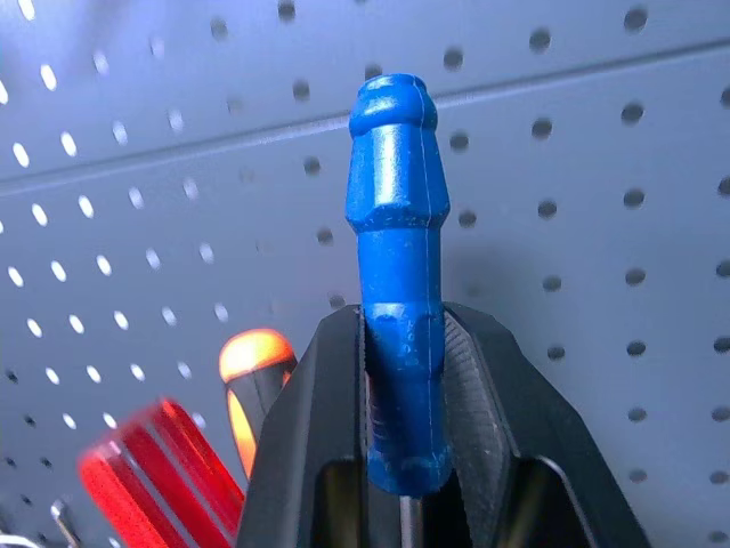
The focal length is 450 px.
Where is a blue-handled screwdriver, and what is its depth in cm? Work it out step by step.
Location: (396, 262)
Opposite edges: (397, 74), (399, 494)
Apparent size = sqrt((399 - 397)**2 + (494 - 74)**2) = 420 px
Actual size ~ 8.5 cm
Depth = focal length * actual size / apparent size = 450 * 8.5 / 420 = 9.1 cm
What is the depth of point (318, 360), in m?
0.074
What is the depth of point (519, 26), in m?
0.144
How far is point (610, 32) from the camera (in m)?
0.141
